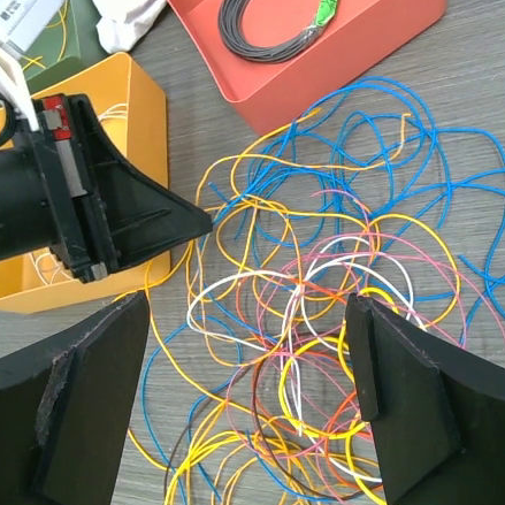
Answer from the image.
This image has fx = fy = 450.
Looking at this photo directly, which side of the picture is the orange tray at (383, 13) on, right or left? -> Right
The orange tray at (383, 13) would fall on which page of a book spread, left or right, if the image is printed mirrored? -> Left
